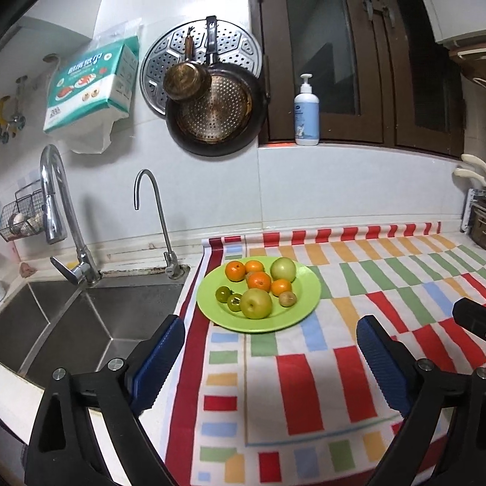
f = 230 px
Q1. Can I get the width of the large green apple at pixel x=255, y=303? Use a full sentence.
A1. For the large green apple at pixel x=255, y=303, the width is 48 mm.

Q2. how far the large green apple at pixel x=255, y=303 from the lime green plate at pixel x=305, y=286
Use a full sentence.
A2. distance from the large green apple at pixel x=255, y=303 to the lime green plate at pixel x=305, y=286 is roughly 117 mm

